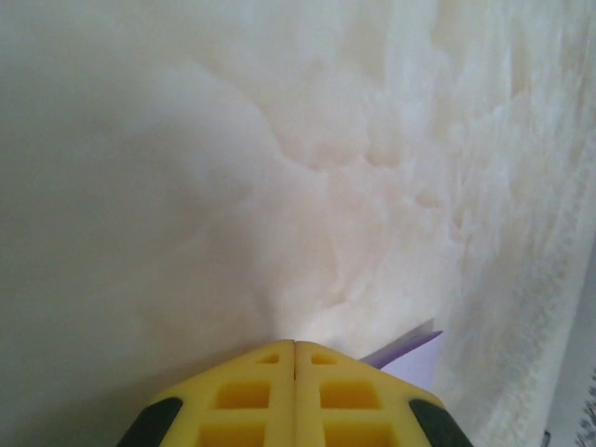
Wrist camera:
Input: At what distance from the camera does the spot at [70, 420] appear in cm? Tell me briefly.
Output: Looks like 6.4 cm.
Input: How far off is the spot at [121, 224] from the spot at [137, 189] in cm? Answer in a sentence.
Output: I get 0.7 cm.
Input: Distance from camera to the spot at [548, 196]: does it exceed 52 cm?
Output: no
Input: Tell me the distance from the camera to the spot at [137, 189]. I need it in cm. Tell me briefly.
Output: 6.4 cm or so.
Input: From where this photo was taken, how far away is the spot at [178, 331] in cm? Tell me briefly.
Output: About 7.6 cm from the camera.
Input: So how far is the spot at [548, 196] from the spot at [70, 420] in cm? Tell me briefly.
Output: Approximately 32.8 cm.
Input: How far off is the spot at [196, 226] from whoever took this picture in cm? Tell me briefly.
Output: 7.4 cm, roughly.
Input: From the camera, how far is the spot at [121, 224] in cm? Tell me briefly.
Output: 6.4 cm.
